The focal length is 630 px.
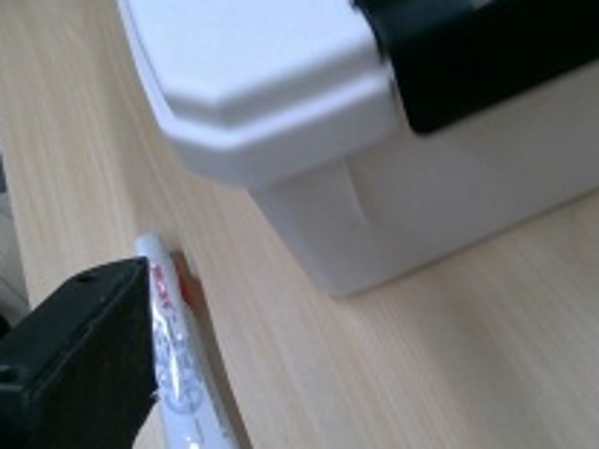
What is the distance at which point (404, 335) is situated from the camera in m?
0.257

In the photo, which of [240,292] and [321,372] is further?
[240,292]

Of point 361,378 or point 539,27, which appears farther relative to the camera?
point 361,378

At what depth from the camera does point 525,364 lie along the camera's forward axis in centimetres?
24.0

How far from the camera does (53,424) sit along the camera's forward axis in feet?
0.220

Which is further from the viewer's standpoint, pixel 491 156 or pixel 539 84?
pixel 491 156

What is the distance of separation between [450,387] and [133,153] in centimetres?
20.7

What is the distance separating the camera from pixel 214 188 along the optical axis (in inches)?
12.53

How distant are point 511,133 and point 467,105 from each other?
0.055 m

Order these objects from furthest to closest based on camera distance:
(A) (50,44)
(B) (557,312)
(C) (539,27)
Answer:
(A) (50,44) → (B) (557,312) → (C) (539,27)

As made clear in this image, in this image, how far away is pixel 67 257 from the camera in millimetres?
320

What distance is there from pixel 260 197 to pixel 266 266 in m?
0.104

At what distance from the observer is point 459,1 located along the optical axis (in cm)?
14.1

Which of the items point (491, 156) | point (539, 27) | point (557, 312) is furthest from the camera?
point (557, 312)

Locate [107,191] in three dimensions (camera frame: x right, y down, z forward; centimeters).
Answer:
(-10.1, -1.7, 33.5)

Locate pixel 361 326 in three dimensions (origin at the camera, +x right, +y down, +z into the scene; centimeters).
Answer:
(2.6, 4.3, 26.4)

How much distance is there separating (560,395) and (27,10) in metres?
0.403

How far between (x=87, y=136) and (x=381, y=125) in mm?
246

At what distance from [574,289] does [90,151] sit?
0.847ft

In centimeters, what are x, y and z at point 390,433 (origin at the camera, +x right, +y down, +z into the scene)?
(3.5, 8.1, 24.0)

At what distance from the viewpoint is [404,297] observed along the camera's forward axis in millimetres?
265

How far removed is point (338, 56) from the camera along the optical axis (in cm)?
14.3

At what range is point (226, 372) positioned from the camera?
269mm
